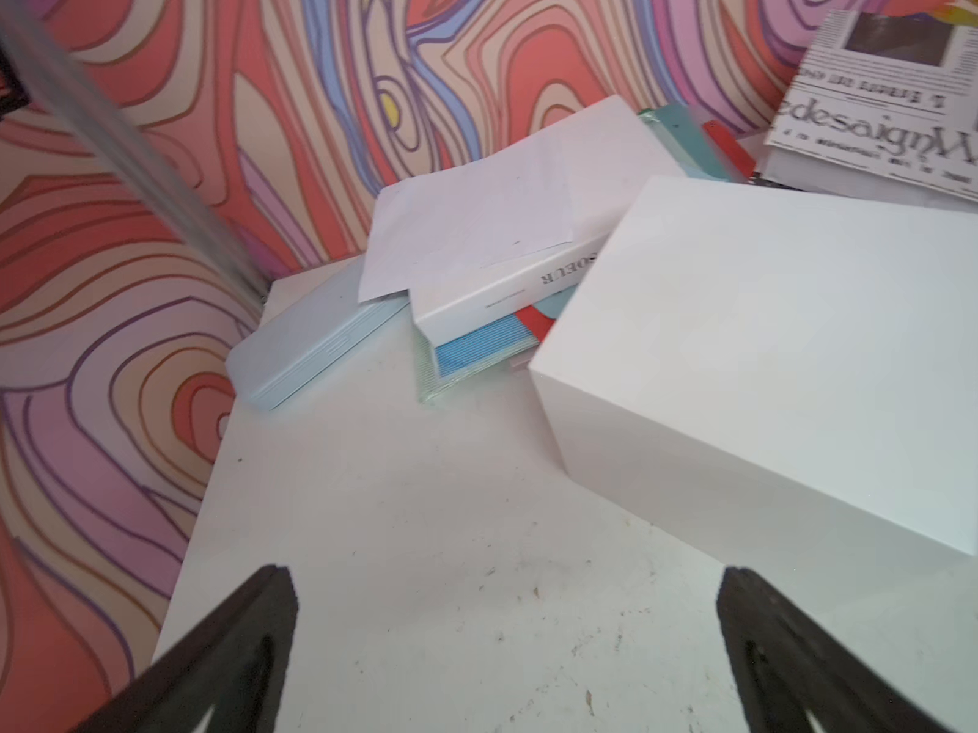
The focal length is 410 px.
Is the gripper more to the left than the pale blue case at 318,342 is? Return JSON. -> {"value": false}
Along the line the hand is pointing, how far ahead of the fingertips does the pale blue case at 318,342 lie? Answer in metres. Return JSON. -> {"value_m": 0.316}
